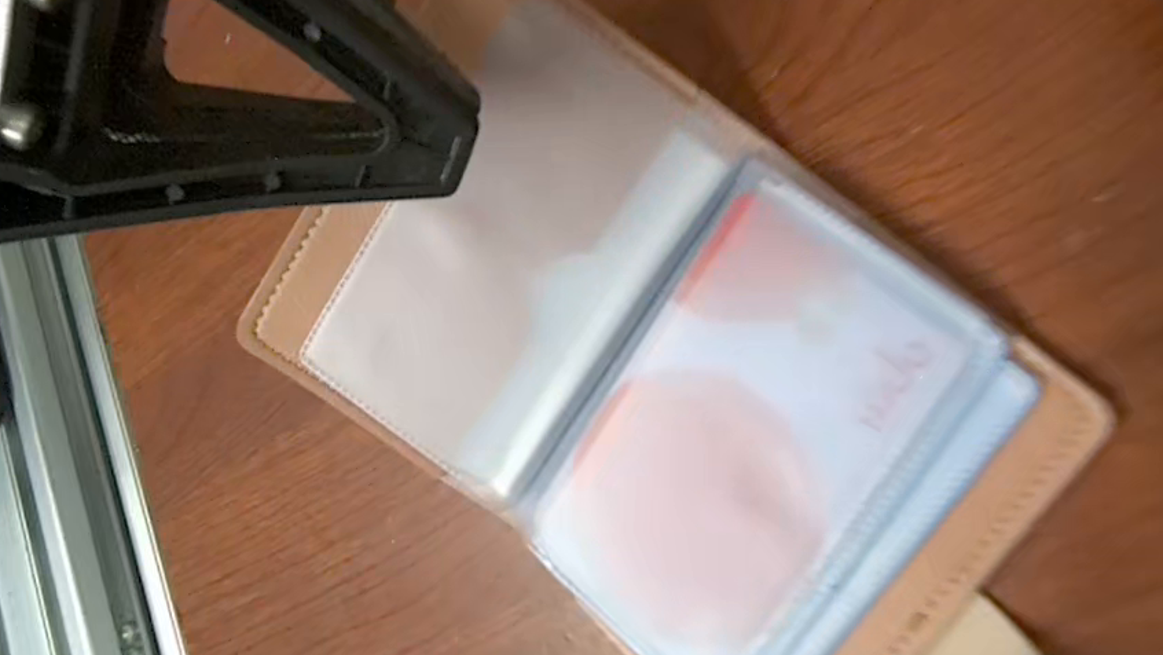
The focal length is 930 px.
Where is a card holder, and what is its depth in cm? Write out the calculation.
Position in the image: (639, 306)
Endpoints: (515, 531), (800, 168)
Size in pixels = √((800 − 515)² + (531 − 168)²) = 462 px
True size ≈ 10.0 cm
Distance from the camera = focal length × true size / size in pixels = 930 × 10.0 / 462 = 20.1 cm
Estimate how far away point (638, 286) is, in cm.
20.8
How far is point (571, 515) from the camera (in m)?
0.21
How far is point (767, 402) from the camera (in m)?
0.19
